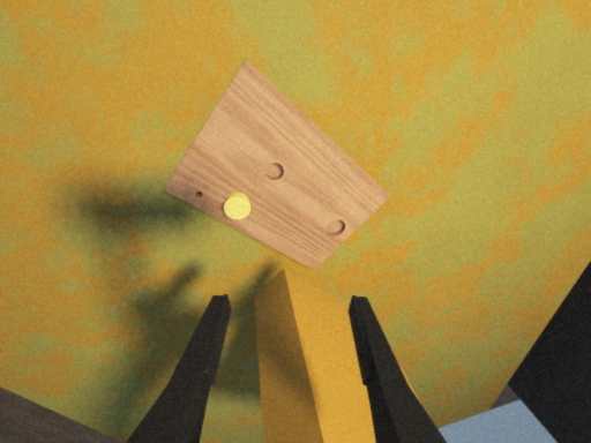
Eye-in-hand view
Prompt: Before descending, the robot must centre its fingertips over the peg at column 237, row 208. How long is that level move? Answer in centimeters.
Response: 3

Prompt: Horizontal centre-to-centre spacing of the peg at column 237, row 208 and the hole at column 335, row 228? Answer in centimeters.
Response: 9

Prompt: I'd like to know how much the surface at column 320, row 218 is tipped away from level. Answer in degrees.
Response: 0

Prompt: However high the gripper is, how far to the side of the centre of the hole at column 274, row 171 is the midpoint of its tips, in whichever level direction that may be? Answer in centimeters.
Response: 4

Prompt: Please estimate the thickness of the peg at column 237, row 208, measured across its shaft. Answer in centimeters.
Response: 2

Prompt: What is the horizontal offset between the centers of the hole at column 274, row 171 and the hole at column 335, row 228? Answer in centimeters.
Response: 7

